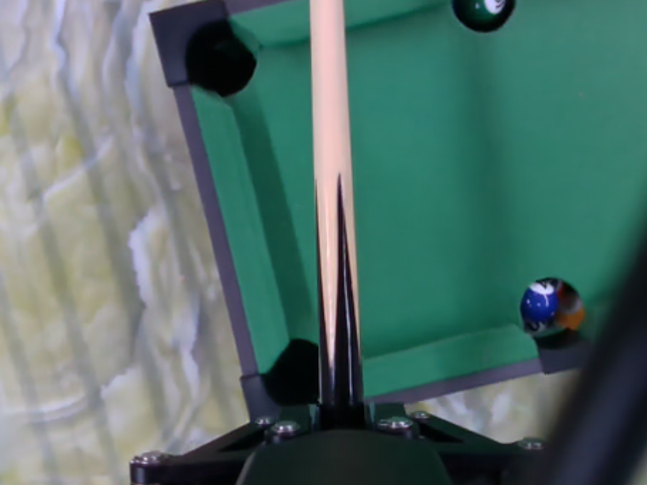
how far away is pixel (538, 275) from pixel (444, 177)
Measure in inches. 3.0 inches
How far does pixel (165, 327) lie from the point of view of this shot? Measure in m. 0.419 meters
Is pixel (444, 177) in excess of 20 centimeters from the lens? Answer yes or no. yes
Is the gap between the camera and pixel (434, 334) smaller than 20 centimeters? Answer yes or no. no
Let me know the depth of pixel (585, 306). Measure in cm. 35.5 centimeters
